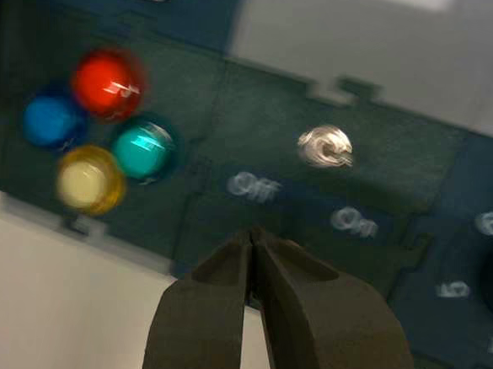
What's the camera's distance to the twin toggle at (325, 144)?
149 millimetres.
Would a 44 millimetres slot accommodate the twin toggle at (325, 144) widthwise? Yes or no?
Yes
